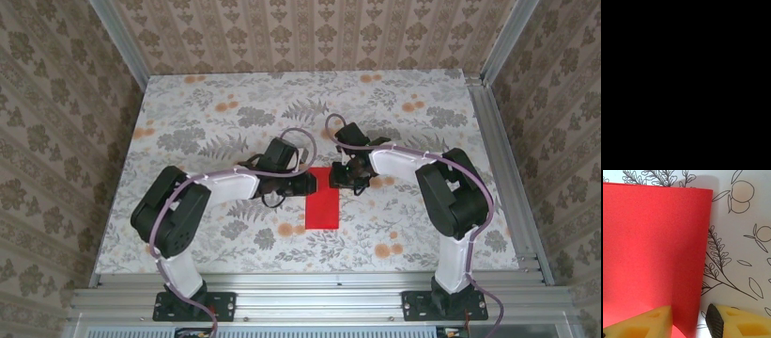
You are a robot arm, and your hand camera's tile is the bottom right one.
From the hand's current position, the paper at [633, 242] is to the left.
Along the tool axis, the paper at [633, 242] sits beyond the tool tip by 16 mm.
